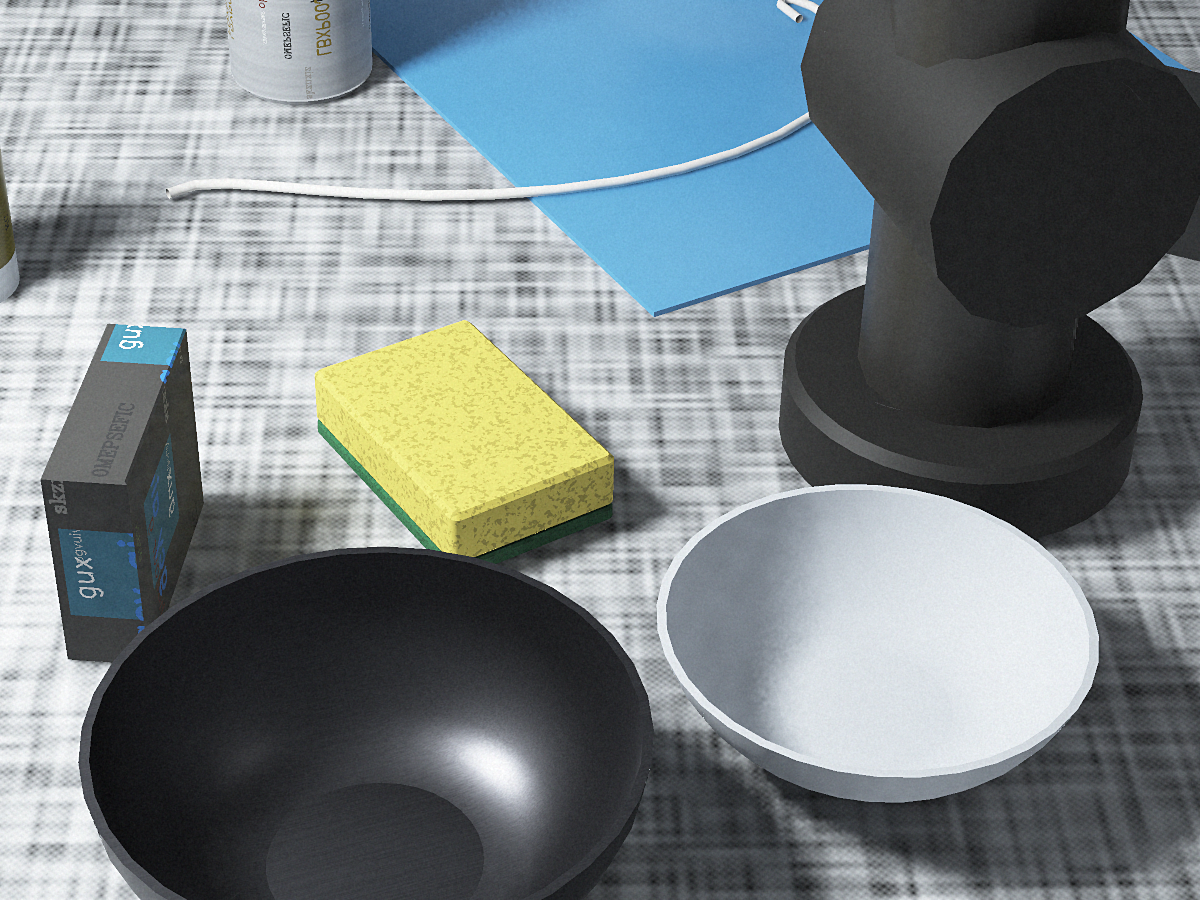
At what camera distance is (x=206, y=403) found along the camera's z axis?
3.022 feet

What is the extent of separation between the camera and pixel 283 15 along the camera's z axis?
1075 mm

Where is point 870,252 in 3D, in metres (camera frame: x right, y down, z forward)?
(0.097, -0.071, 0.863)

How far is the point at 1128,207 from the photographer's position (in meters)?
0.80

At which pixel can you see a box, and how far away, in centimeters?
[123,489], 75.7 centimeters

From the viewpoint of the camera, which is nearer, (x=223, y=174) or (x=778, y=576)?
(x=778, y=576)

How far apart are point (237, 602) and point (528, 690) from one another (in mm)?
95

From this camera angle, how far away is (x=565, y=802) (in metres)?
0.73

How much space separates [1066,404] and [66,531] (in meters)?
0.36

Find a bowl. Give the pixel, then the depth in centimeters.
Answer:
(876, 640), 81.4 centimeters

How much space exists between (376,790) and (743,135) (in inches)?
17.28

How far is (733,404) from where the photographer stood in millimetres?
928

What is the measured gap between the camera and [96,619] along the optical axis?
791 mm

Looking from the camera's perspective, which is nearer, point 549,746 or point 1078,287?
point 549,746

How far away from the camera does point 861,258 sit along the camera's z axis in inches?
39.88

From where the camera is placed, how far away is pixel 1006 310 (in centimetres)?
80.7

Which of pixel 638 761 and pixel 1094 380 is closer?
pixel 638 761

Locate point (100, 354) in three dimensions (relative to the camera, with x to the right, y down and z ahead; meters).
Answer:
(-0.169, -0.032, 0.810)

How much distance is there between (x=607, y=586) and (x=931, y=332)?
0.14m
